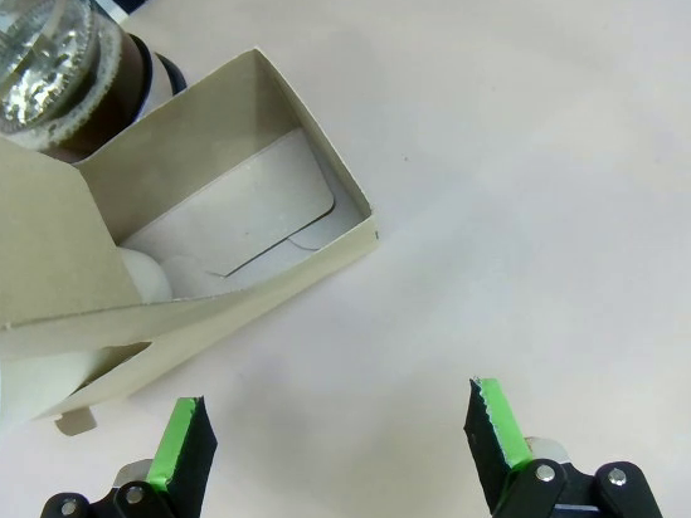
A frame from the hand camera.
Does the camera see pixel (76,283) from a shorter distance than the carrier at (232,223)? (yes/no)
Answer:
Yes
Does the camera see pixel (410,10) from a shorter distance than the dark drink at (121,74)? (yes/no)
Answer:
No
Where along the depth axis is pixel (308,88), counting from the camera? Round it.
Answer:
Close to 26 cm.
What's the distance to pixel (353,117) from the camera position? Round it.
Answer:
25 cm.
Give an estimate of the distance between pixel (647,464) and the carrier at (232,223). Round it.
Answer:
Close to 29 cm.
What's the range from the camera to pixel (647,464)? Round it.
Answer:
That's 21 cm.
